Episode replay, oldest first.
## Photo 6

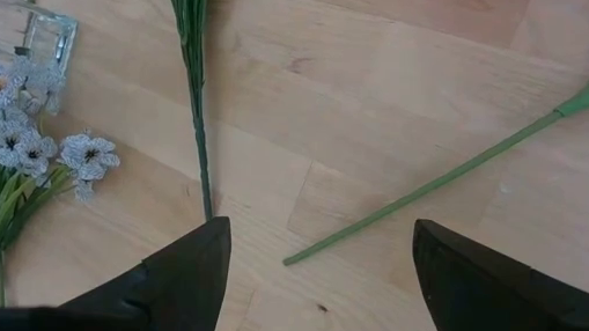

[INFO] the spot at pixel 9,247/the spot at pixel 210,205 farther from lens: the spot at pixel 9,247
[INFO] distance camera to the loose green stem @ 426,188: 21.0 centimeters
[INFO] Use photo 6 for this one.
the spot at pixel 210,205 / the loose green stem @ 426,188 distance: 14.4 centimeters
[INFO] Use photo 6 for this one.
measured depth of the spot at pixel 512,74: 19.7 centimeters
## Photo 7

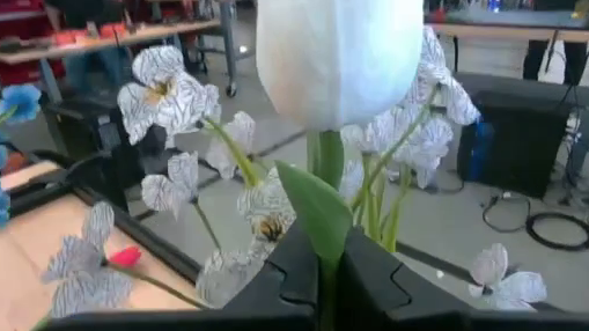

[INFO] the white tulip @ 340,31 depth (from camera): 8.1 centimeters
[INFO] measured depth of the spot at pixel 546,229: 187.9 centimeters
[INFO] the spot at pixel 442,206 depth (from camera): 208.9 centimeters
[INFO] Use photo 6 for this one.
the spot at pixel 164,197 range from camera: 28.0 centimeters
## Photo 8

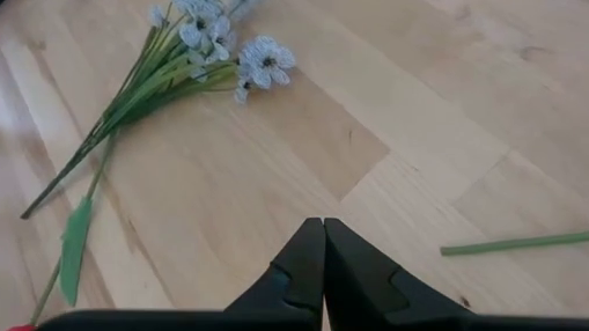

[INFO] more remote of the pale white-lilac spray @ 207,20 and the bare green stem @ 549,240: the pale white-lilac spray
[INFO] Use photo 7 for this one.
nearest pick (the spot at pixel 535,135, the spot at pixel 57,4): the spot at pixel 535,135
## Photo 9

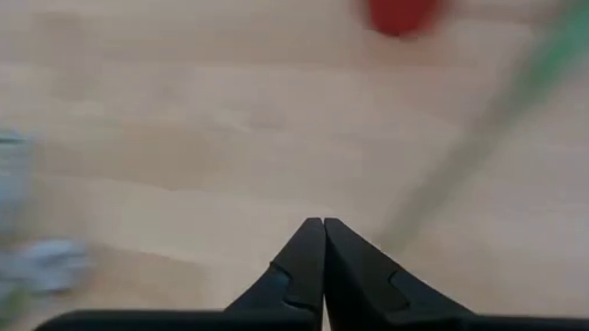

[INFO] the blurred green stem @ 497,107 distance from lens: 22.5 centimeters
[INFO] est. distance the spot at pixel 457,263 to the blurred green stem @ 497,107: 9.5 centimeters
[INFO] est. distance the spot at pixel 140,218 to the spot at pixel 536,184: 25.8 centimeters
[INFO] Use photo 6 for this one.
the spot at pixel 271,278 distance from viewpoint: 24.6 centimeters
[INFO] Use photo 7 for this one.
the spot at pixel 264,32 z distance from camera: 8.8 centimeters
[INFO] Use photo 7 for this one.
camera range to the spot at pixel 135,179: 230.5 centimeters
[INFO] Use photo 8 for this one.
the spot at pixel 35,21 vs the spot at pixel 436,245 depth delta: 26.1 centimeters
